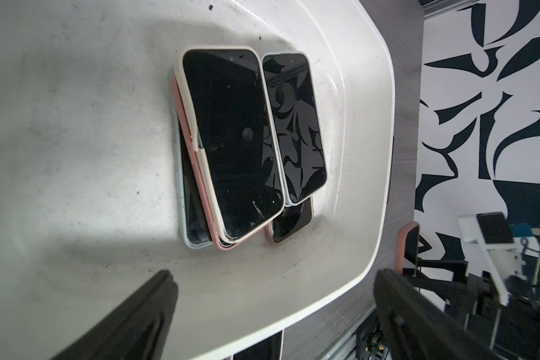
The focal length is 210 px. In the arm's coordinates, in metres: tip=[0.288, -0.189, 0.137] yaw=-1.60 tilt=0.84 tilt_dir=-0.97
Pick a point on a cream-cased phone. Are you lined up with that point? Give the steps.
Cream-cased phone: pixel (231, 143)
Spot straight below the gripper: (181, 228)
Gap right in the picture: about 0.029 m
Gap up in the picture: about 0.065 m
Picture right, in the arm's axes = (cos(yaw), sin(yaw)) = (cos(-1.60), sin(-1.60)) = (-0.029, -1.000)
Picture up, in the arm's axes = (-sin(yaw), cos(yaw)) = (1.000, -0.029)
Move = gap right * picture right + gap up * picture up = 0.029 * (-0.029, -1.000) + 0.065 * (1.000, -0.029) = (0.064, -0.031) m
Goal = tip + move = (0.288, -0.189) + (0.064, -0.031) = (0.352, -0.220) m
Length of the move = sqrt(0.064^2 + (-0.031)^2) = 0.071 m
Lined up (within 0.02 m)? 0.071 >= 0.02, so no
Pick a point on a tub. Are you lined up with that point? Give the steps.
Tub: pixel (386, 143)
Spot straight below the gripper: (181, 228)
Gap right in the picture: about 0.236 m
Gap up in the picture: about 0.072 m
Picture right, in the arm's axes = (cos(yaw), sin(yaw)) = (cos(-1.60), sin(-1.60)) = (-0.029, -1.000)
Picture up, in the arm's axes = (-sin(yaw), cos(yaw)) = (1.000, -0.029)
Move = gap right * picture right + gap up * picture up = 0.236 * (-0.029, -1.000) + 0.072 * (1.000, -0.029) = (0.065, -0.238) m
Goal = tip + move = (0.288, -0.189) + (0.065, -0.238) = (0.353, -0.427) m
Length of the move = sqrt(0.065^2 + (-0.238)^2) = 0.247 m
Lined up (within 0.02 m)? 0.247 >= 0.02, so no
